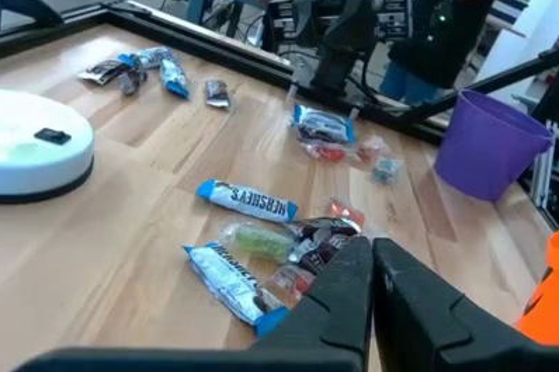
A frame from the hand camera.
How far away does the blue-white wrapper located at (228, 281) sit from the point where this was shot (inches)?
13 inches.

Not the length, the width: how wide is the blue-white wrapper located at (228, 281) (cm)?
3 centimeters.

